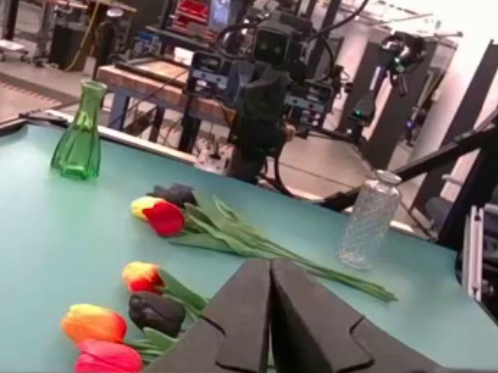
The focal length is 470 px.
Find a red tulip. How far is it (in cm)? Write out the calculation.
Location: (105, 357)
Opposite edges: (79, 357), (138, 357)
Size in pixels = 138 - 79 = 59 px
Physical size ≈ 3.8 cm
Depth = focal length * physical size / size in pixels = 470 * 3.8 / 59 = 30.3 cm
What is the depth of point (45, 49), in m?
5.24
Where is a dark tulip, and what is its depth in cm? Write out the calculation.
Location: (157, 313)
Opposite edges: (129, 306), (184, 320)
Size in pixels = sqrt((184 - 129)^2 + (320 - 306)^2) = 57 px
Physical size ≈ 4.4 cm
Depth = focal length * physical size / size in pixels = 470 * 4.4 / 57 = 36.3 cm
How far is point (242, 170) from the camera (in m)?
0.76
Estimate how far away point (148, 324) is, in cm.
35.7
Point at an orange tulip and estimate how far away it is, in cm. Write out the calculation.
Location: (92, 321)
Opposite edges: (61, 324), (125, 324)
Size in pixels = 125 - 61 = 64 px
Physical size ≈ 4.4 cm
Depth = focal length * physical size / size in pixels = 470 * 4.4 / 64 = 32.3 cm
